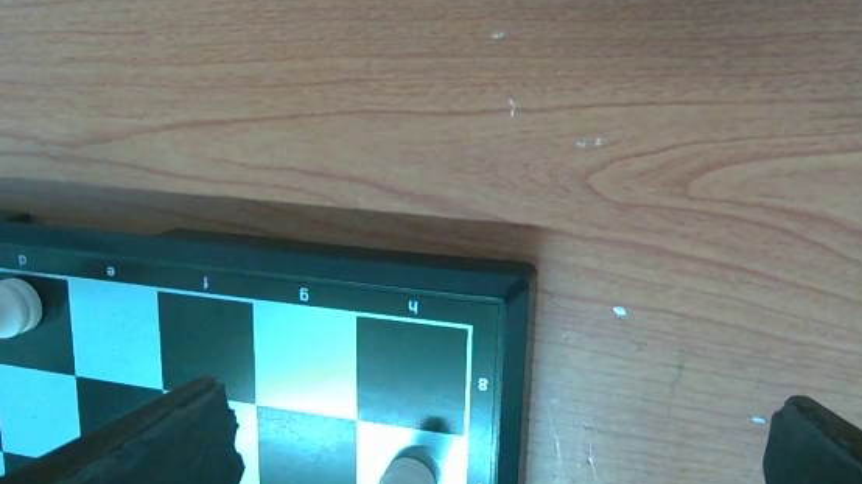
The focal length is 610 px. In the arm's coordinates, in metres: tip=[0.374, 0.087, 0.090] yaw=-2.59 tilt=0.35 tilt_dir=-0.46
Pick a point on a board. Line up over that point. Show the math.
Board: at (350, 355)
Going straight down, the gripper lands at: (560, 283)
Gap right in the picture ≈ -0.056 m
Gap up in the picture ≈ -0.020 m
Picture right, in the arm's axes = (cos(yaw), sin(yaw)) = (cos(-2.59), sin(-2.59)) = (-0.852, -0.524)
Picture up, in the arm's axes = (-sin(yaw), cos(yaw)) = (0.524, -0.852)
Move = gap right × picture right + gap up × picture up = -0.056 × (-0.852, -0.524) + (-0.020) × (0.524, -0.852) = (0.037, 0.046) m
New position = tip + move = (0.374, 0.087) + (0.037, 0.046) = (0.411, 0.133) m
Length of the move = √(0.037² + 0.046²) = 0.059 m
Lined up before moving (within 0.02 m)? 0.059 ≥ 0.02, so no
